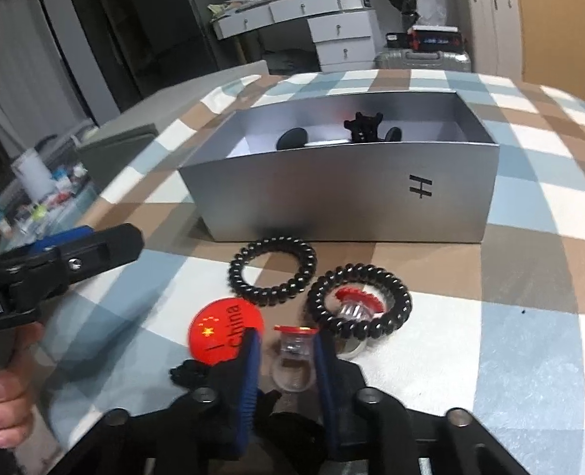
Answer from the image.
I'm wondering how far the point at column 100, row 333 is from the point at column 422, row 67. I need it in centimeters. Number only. 149.9
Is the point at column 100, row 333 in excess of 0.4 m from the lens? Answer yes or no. no
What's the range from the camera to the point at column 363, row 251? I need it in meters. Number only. 0.173
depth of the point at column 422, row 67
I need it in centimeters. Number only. 113.8
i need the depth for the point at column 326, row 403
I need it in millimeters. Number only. 77
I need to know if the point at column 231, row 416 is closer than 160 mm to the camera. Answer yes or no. yes
